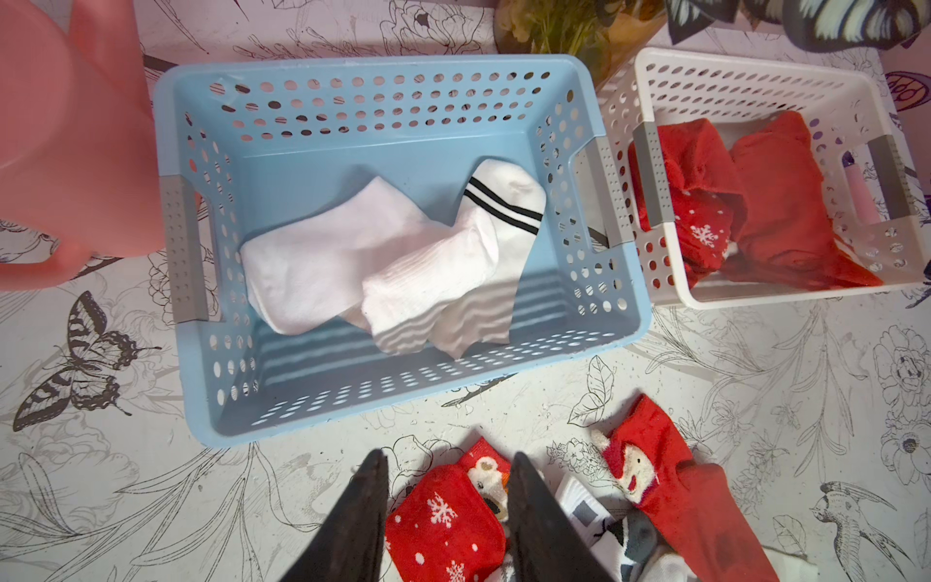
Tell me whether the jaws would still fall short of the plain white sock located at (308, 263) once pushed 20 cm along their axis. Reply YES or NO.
NO

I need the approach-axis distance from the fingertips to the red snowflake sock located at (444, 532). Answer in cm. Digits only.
7.4

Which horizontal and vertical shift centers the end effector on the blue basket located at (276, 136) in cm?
left by 13.7, up by 6.9

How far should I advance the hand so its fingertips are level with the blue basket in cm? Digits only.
22.0

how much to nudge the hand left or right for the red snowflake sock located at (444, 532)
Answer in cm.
left by 0.4

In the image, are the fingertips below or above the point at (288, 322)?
below

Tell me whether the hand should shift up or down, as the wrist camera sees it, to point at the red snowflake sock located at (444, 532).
down

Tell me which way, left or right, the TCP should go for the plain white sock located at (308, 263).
left

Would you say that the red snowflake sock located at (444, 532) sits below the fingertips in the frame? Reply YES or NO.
YES

